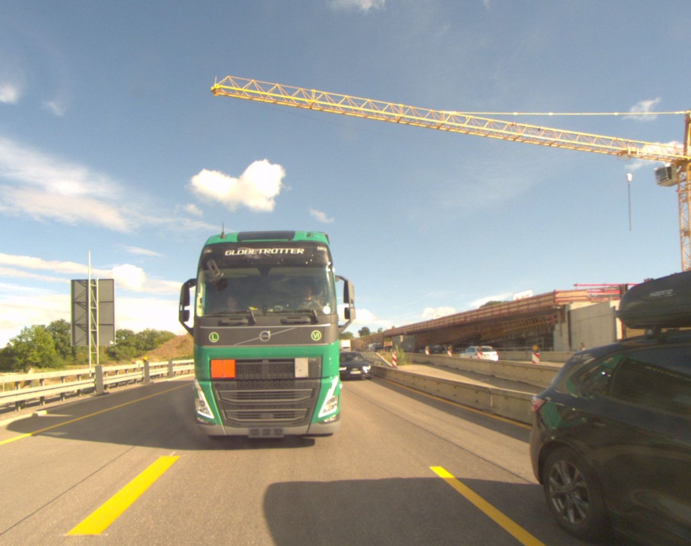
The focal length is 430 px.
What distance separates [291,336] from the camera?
6.92 meters

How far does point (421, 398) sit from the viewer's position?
14.4m

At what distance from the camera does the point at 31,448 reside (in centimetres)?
694

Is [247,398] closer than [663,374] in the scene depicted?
No

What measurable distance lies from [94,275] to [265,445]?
51.6 feet

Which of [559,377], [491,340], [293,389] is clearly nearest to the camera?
[559,377]

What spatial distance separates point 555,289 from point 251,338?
133 feet

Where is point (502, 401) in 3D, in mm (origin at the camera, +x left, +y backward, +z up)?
(-3329, -9598, -2812)

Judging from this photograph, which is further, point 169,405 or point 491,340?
point 491,340

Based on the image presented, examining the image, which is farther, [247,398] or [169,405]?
[169,405]

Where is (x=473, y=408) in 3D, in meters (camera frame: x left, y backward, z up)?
(-3.13, -10.95, -3.40)

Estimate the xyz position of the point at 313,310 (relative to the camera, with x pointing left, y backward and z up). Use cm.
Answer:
(68, -829, -72)

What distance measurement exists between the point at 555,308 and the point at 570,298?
1631mm

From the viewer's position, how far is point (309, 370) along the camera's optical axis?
6.81m

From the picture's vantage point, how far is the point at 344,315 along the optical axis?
7.43 meters

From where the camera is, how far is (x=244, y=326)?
6398 millimetres

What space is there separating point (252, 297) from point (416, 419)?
4.95 m

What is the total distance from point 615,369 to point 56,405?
1568 cm

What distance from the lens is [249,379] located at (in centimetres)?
637

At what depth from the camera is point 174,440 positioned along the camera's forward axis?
7677 millimetres

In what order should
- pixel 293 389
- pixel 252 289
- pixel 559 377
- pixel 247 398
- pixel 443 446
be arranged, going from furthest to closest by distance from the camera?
pixel 252 289 → pixel 443 446 → pixel 293 389 → pixel 247 398 → pixel 559 377

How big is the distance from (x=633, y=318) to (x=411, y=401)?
10.4m

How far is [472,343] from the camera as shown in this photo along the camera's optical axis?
217 ft
